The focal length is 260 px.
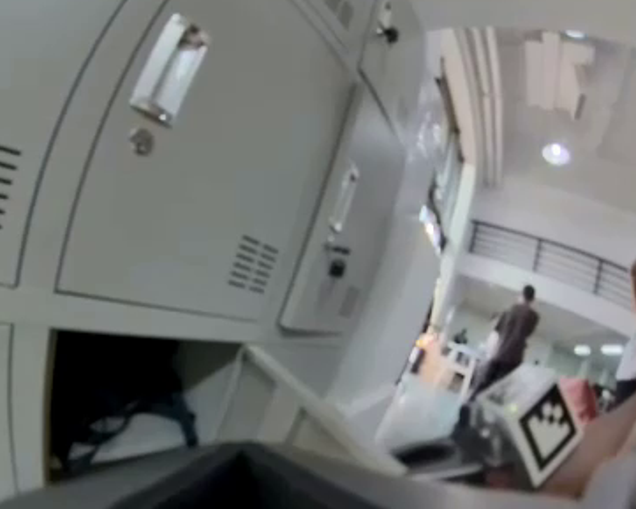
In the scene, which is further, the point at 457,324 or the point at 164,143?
the point at 457,324

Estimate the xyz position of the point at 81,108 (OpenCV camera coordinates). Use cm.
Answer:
(-16.2, -12.1, 14.0)

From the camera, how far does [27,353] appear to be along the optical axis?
0.12 m

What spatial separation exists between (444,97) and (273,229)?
485.2cm

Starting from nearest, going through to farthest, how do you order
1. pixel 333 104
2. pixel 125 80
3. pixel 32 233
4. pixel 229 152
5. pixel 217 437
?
pixel 32 233 → pixel 125 80 → pixel 229 152 → pixel 217 437 → pixel 333 104

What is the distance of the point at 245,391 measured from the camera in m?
0.32

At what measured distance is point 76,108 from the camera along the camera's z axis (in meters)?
0.14

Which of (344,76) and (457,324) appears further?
(457,324)

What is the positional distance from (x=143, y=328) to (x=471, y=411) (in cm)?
32.6

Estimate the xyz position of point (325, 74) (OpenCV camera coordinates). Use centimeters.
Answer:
(2.2, -25.7, 36.7)

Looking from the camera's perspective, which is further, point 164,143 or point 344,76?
point 344,76

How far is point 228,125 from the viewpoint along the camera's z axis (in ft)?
0.83

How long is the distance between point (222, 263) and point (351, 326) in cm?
39.9

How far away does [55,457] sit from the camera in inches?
5.88

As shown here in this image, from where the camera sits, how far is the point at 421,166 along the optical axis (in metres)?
0.90

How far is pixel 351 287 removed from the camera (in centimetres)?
53.7

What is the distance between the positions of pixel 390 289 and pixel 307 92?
0.47m

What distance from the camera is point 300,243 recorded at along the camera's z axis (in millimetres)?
384

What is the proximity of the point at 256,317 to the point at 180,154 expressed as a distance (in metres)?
0.22

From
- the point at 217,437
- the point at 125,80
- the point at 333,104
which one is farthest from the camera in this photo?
the point at 333,104

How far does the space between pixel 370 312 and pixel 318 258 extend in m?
0.32

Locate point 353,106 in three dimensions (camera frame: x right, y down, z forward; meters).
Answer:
(0.064, -0.238, 0.428)

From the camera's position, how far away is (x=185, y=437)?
0.32m
